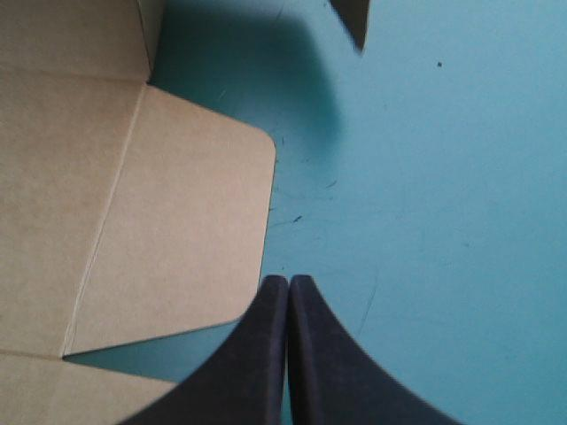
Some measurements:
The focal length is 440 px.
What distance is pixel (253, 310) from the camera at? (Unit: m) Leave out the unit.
0.097
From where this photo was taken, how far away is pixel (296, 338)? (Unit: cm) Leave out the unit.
9.2
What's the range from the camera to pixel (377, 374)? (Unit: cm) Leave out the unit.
7.4
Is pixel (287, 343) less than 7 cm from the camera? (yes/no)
No
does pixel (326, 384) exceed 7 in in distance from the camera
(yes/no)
No
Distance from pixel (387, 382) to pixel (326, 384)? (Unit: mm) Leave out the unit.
10
